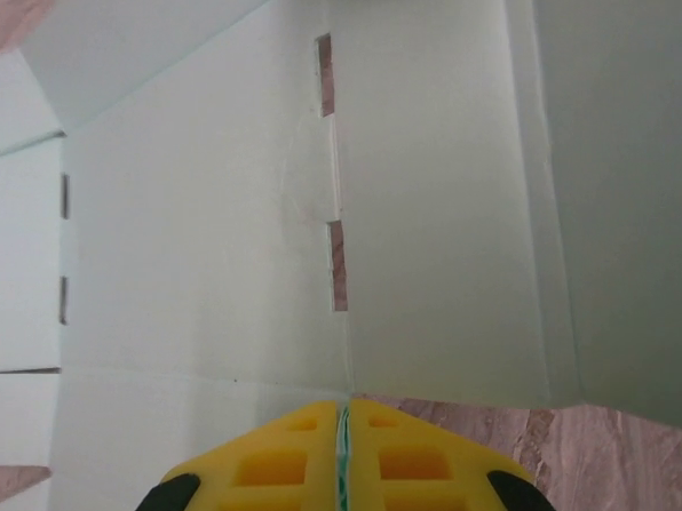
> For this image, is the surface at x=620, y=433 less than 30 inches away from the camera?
yes
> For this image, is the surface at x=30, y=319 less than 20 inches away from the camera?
yes
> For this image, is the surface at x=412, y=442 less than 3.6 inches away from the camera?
yes
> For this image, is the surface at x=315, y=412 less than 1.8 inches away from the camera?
no
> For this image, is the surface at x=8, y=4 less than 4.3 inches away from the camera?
no
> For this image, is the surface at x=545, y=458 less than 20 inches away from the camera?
yes
